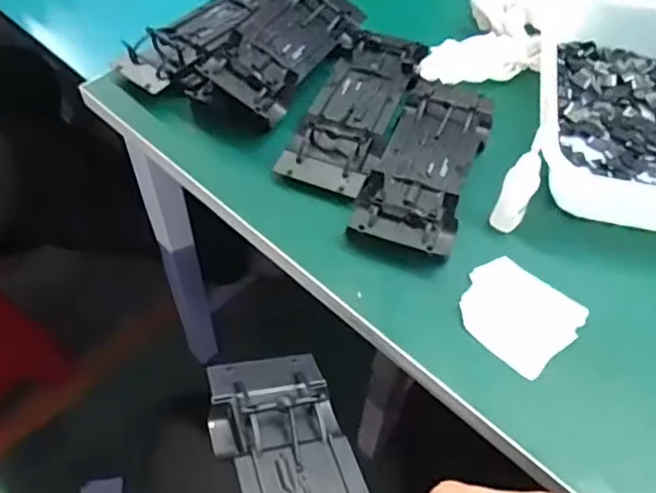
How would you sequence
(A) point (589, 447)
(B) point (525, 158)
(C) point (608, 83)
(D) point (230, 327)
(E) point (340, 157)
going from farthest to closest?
(D) point (230, 327) → (C) point (608, 83) → (E) point (340, 157) → (B) point (525, 158) → (A) point (589, 447)

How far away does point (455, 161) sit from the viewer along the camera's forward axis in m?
0.48

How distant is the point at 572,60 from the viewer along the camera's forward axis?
551 mm

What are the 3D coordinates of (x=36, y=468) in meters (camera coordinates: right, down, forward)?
(-0.572, 0.435, 1.180)

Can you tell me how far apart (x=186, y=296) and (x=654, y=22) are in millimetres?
720

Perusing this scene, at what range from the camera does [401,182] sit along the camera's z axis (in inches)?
18.22

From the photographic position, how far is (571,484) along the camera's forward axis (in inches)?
14.13

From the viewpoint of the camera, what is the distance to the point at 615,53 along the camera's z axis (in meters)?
0.56

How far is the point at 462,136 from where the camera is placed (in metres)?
0.50

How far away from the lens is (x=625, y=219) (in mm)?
471

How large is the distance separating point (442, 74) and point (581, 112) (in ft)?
0.41

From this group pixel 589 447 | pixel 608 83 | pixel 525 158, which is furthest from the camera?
pixel 608 83

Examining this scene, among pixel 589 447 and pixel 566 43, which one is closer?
pixel 589 447

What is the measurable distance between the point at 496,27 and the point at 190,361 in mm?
852

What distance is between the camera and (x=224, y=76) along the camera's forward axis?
0.49 m

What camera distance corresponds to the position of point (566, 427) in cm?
37.9

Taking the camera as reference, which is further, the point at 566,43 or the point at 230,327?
the point at 230,327

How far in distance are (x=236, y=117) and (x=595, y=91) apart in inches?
12.77

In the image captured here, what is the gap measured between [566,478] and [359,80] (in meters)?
0.35

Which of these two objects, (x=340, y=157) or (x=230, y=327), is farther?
(x=230, y=327)

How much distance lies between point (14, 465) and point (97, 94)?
37.30 inches

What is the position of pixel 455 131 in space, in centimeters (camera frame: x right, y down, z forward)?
(10.6, -9.5, 49.9)

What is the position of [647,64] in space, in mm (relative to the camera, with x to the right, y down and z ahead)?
(298, -169, 561)
